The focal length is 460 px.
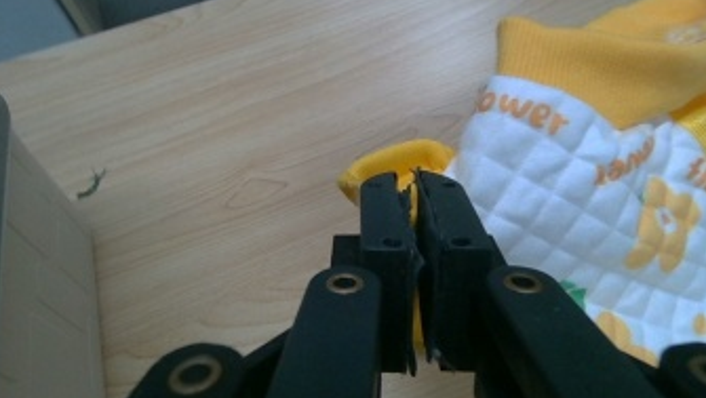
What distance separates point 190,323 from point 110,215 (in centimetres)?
7.5

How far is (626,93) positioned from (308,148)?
15.5 cm

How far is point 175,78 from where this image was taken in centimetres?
27.7

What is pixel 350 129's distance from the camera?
0.242 meters

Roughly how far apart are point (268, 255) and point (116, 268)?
6.8 centimetres

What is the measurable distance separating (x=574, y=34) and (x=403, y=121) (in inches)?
5.34

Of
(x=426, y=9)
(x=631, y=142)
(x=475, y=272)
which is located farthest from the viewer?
(x=426, y=9)

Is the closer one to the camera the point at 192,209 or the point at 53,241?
the point at 53,241

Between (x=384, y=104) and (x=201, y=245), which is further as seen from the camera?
(x=384, y=104)

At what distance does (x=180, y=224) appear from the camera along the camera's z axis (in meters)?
0.216

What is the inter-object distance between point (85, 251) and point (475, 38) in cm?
24.0

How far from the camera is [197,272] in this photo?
0.657ft

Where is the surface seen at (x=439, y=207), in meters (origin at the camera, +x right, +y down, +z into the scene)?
(0.017, 0.002, 0.089)

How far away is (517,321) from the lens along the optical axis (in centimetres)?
6.2

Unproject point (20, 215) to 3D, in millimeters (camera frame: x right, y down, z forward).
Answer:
(-108, 5, 148)

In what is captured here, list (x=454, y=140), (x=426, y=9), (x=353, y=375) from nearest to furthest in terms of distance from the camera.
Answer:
(x=353, y=375) < (x=454, y=140) < (x=426, y=9)

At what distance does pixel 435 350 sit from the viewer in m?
0.082

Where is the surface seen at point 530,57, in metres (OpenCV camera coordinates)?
(0.043, -0.035, 0.110)

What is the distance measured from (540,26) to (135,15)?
1.446 m

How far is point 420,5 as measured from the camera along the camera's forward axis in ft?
0.992

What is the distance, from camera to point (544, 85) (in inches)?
4.00

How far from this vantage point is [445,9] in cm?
29.8

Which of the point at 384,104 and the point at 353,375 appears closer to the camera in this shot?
the point at 353,375
